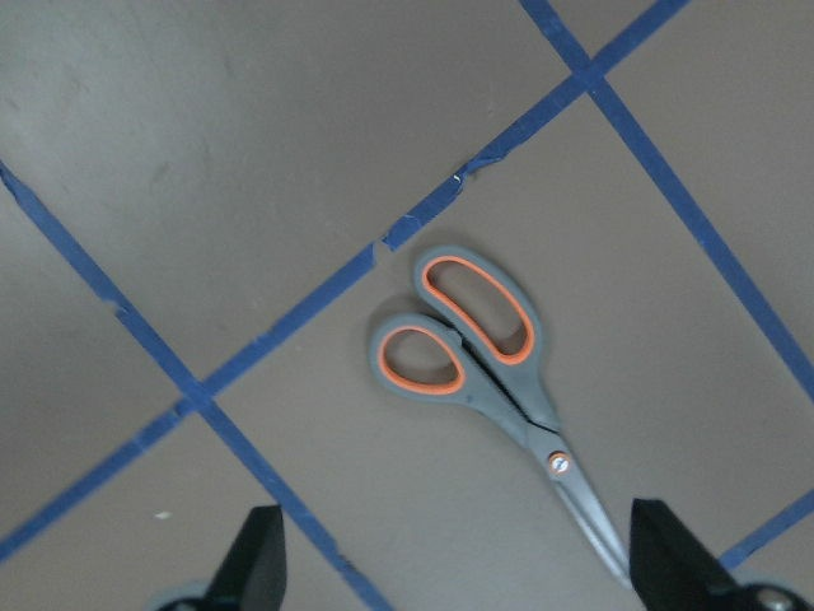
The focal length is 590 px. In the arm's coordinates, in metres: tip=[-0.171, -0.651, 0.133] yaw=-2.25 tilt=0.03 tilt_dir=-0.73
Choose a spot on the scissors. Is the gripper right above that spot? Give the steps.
Scissors: pixel (496, 381)
Spot straight below the gripper: (435, 405)
Gap right in the image ≈ 0.030 m
Gap up in the image ≈ 0.010 m
Image right, in the arm's axes = (cos(yaw), sin(yaw)) = (cos(-2.25), sin(-2.25)) = (-0.628, -0.778)
Image up, in the arm's axes = (-sin(yaw), cos(yaw)) = (0.778, -0.628)
Move = gap right * image right + gap up * image up = 0.030 * (-0.628, -0.778) + 0.010 * (0.778, -0.628) = (-0.011, -0.030) m
Goal = tip + move = (-0.171, -0.651) + (-0.011, -0.030) = (-0.182, -0.681) m
Length of the move = sqrt((-0.011)^2 + (-0.030)^2) = 0.032 m
Lined up (within 0.02 m)? 0.032 >= 0.02, so no
